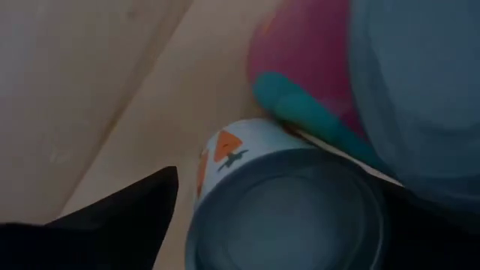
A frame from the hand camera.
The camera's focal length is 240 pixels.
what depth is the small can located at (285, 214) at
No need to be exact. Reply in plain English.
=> From the look of it, the small can located at (285, 214) is 3 inches from the camera.
